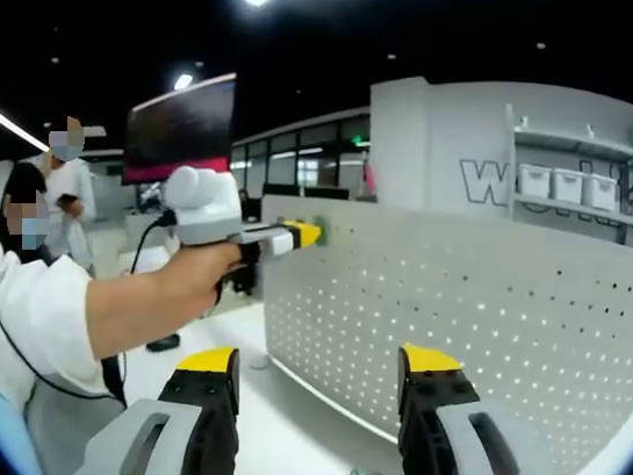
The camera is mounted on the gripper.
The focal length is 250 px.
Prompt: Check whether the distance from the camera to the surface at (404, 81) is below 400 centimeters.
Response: yes

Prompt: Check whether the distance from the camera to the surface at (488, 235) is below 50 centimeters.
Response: yes

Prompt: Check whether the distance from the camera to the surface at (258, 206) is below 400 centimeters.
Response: yes

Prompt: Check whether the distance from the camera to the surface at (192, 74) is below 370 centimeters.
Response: yes

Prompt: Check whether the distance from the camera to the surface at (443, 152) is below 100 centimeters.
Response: no

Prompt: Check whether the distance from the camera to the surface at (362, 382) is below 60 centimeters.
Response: yes

